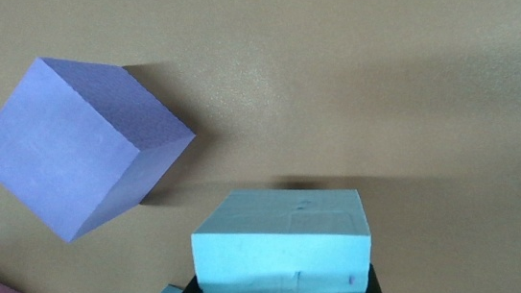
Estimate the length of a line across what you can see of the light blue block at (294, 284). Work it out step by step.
Real span ≈ 5.9 cm
Opposite edges: (200, 284), (366, 284)
Span in pixels = 366 - 200 = 166 px
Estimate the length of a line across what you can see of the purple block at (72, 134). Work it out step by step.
Real span ≈ 8.1 cm
Opposite edges: (18, 85), (141, 198)
Span in pixels = sqrt((141 - 18)^2 + (198 - 85)^2) = 167 px
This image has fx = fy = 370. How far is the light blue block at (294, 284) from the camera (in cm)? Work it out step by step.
Depth = focal length * real span / span in pixels = 370 * 5.9 / 166 = 13.2 cm
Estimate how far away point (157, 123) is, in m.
0.194
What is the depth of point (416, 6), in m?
0.193
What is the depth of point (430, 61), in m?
0.197
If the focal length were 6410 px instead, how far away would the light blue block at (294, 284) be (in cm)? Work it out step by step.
Depth = focal length * real span / span in pixels = 6410 * 5.9 / 166 = 227.8 cm
